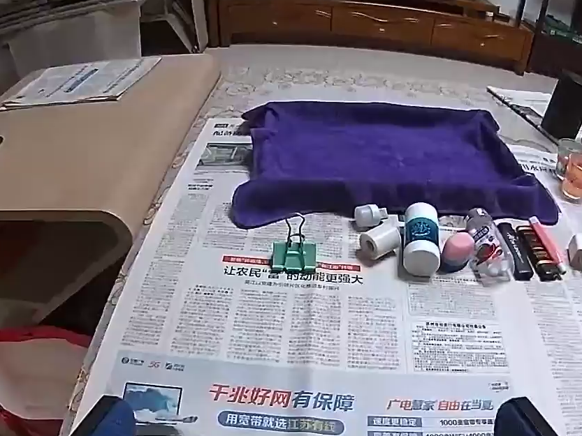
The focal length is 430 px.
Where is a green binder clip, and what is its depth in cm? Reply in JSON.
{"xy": [293, 251], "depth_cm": 42.0}
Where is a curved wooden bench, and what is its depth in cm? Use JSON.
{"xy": [58, 157], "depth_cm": 48.3}
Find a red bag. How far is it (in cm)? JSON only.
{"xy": [23, 373], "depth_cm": 55.9}
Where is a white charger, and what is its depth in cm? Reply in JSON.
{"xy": [580, 252], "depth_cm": 39.5}
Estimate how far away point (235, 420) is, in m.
0.304
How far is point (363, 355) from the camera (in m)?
0.341
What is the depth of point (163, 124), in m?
0.532
